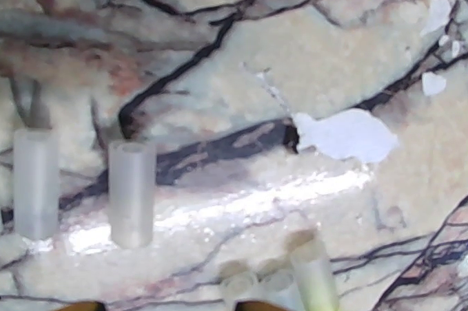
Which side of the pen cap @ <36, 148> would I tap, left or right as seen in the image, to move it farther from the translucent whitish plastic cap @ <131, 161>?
Right.
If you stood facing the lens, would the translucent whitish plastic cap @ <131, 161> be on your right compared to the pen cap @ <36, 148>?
No.
